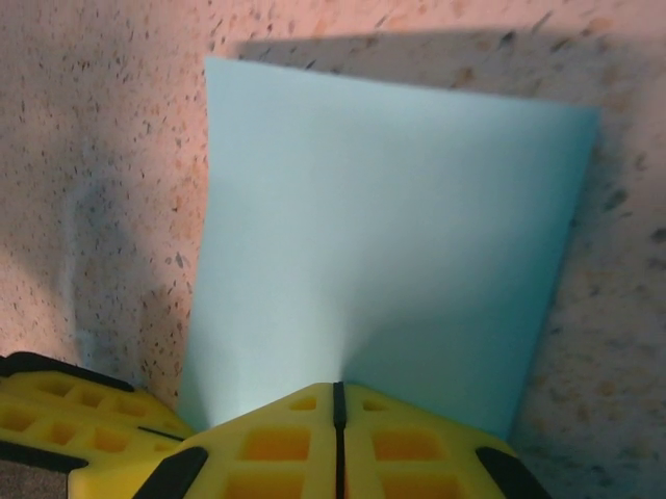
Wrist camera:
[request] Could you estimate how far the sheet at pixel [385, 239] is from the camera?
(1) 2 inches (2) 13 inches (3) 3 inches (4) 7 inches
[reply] 3
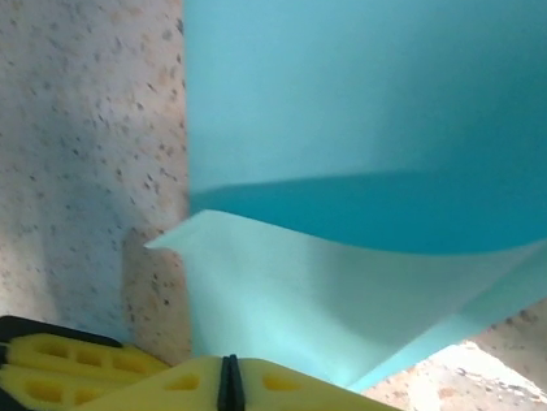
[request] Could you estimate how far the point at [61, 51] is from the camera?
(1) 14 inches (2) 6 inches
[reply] 2
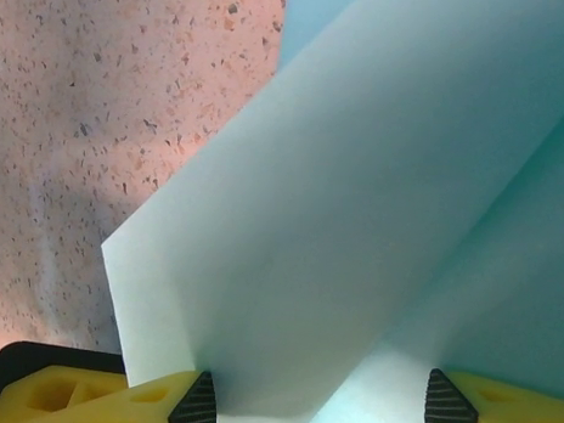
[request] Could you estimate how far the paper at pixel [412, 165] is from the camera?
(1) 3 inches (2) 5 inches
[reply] 1
